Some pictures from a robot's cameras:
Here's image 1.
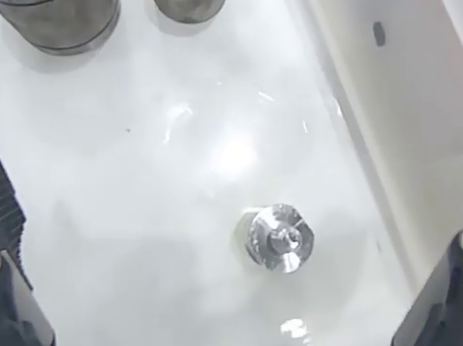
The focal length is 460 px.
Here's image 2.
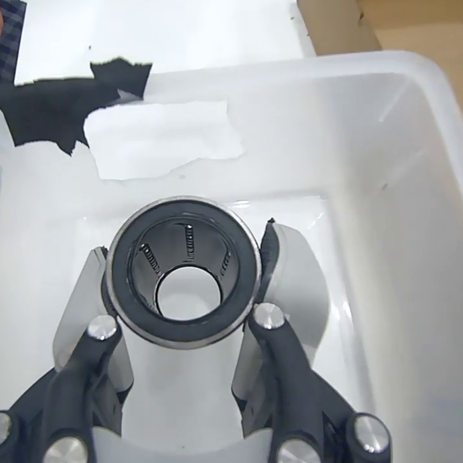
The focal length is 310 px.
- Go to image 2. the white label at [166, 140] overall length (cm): 6.7
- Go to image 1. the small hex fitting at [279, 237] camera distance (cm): 20.3
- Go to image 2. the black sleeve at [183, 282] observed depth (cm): 19.7
